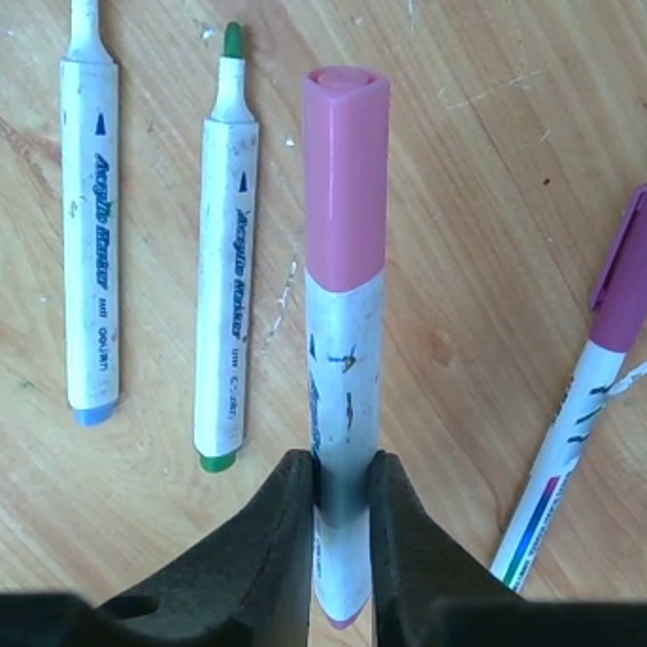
How far is the pink cap seen at (346, 131) from where the picture was taken? Roughly is fine. Reply in plain English.
It's 4 inches away.

